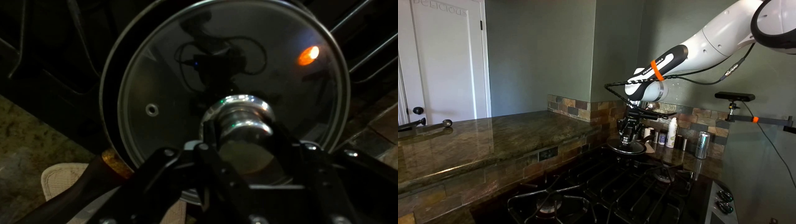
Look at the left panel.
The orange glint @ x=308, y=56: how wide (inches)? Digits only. 0.5
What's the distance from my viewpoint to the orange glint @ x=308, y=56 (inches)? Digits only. 7.0
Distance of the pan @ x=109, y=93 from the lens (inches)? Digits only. 7.0
